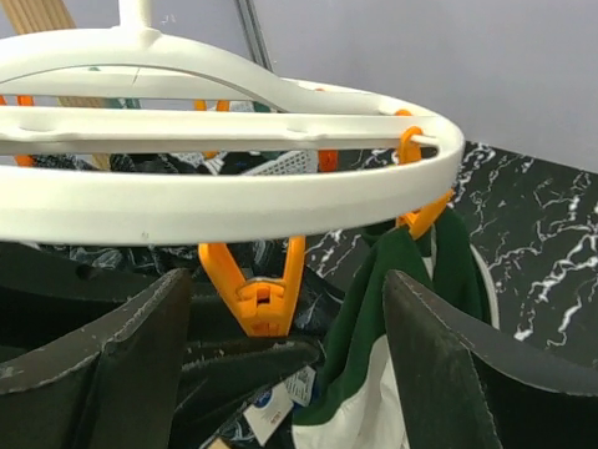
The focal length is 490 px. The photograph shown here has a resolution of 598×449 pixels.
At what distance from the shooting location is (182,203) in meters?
0.128

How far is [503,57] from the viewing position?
761 mm

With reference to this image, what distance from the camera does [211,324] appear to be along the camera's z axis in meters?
0.182

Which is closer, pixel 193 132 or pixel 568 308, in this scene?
pixel 193 132

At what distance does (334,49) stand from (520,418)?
39.18 inches

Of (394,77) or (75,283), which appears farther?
(394,77)

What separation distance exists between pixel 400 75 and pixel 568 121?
0.304 m

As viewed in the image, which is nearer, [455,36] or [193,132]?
[193,132]

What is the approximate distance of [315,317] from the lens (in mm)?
598

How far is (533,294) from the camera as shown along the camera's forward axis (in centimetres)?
65.4

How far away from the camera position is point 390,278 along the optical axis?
0.466ft

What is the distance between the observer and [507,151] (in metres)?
0.868

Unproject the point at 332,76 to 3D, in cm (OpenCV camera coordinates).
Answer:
(7.0, -31.6, 104.1)

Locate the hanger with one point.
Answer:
[137, 206]

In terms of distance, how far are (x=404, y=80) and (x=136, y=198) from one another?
87.4 centimetres

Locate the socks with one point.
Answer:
(385, 364)

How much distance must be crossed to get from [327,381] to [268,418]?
0.493 feet

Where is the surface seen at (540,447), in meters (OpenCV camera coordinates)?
(0.029, 0.027, 0.059)

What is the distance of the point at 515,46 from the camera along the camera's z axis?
73.7 centimetres
